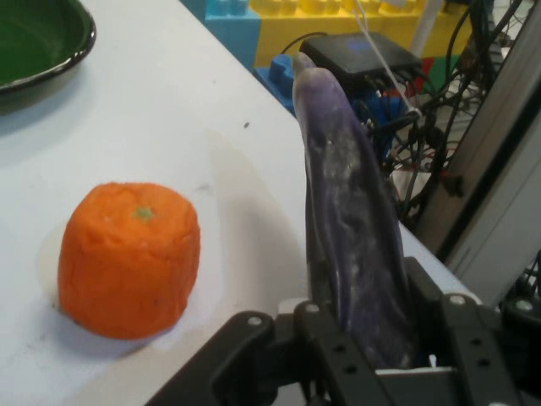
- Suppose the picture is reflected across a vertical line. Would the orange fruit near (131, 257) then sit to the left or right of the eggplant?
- Right.
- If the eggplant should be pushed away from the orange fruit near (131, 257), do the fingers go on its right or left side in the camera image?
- Left.
